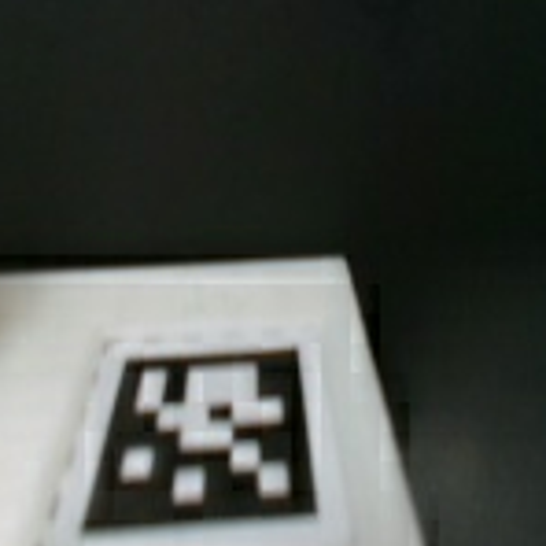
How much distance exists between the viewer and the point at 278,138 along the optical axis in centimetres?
8.2

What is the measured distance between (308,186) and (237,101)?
12mm

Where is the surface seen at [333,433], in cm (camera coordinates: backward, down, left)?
(-6.0, 0.9, -0.6)

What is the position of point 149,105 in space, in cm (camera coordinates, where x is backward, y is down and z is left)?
(-8.1, -1.3, 1.7)

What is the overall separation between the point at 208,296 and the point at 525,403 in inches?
1.96

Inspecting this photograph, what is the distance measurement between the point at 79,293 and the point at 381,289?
43mm

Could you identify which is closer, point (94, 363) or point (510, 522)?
point (94, 363)

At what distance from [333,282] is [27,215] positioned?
0.044 m

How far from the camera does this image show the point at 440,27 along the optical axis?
0.263 feet

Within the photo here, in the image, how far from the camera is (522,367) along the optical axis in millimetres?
89

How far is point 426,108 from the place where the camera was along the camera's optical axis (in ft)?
0.269

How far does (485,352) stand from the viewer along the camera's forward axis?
89mm

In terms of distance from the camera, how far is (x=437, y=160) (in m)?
0.083

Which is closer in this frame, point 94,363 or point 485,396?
point 94,363

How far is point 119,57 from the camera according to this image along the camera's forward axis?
3.12 inches

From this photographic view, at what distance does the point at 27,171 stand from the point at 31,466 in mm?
32

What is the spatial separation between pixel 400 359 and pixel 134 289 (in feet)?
0.130

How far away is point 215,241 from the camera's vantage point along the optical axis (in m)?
0.084

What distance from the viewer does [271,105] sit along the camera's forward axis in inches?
3.20

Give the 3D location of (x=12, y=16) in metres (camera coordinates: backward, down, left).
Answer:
(-0.078, -0.019, 0.035)
